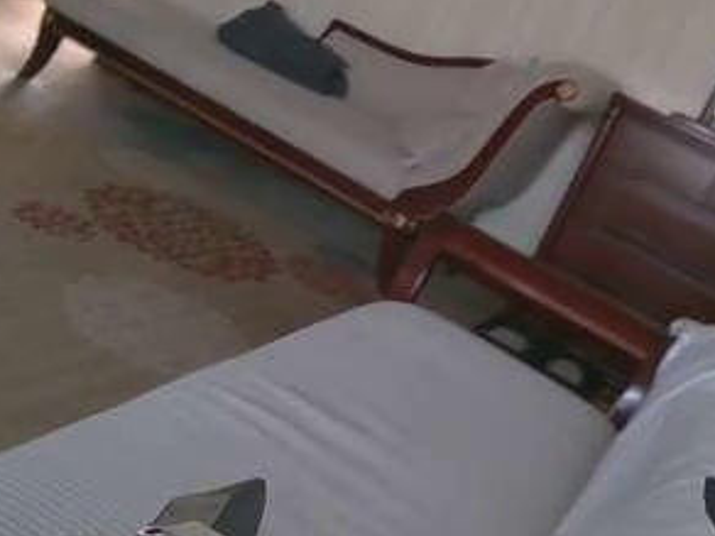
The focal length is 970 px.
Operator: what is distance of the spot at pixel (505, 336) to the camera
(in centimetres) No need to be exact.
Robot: 297 cm
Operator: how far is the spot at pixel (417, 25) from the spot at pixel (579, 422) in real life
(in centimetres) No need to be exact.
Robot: 248 cm
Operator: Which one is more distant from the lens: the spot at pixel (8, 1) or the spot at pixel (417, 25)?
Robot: the spot at pixel (8, 1)
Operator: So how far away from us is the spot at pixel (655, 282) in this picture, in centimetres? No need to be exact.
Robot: 296 cm
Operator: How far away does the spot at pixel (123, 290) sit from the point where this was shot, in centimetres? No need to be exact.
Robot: 225 cm
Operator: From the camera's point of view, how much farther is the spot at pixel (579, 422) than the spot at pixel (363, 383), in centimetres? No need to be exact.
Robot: 21 cm
